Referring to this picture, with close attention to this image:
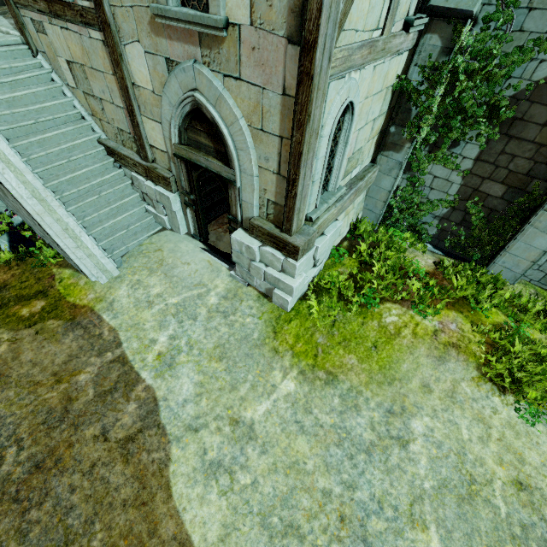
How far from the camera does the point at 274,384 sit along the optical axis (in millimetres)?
5328

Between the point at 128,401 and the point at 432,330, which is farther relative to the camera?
the point at 432,330

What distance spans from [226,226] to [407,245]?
5262mm

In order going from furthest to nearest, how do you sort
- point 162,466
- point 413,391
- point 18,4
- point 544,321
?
point 18,4, point 544,321, point 413,391, point 162,466

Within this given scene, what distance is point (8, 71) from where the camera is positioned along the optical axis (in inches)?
266

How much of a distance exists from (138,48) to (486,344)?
8908mm

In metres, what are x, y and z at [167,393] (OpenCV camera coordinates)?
(-1.99, 2.24, 5.11)

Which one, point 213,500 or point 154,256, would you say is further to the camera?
point 154,256

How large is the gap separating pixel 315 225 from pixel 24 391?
6.27m

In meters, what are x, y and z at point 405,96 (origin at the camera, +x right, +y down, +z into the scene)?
(3.01, -4.04, 6.23)

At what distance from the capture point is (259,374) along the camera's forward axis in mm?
5434

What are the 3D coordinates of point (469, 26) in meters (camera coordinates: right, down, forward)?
(3.69, -4.66, 5.15)

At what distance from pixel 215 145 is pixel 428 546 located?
728 cm

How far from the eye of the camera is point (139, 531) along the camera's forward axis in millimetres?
3879

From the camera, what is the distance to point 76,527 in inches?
152

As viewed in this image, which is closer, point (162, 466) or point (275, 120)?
point (275, 120)

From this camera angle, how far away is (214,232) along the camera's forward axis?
7801 mm

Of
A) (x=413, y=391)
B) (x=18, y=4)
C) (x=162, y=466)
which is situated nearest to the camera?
(x=162, y=466)

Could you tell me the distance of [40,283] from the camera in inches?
260

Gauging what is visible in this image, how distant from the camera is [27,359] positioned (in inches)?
212

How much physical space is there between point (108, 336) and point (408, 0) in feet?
27.4

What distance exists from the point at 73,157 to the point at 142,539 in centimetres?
811

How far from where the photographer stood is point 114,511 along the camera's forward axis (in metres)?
4.00
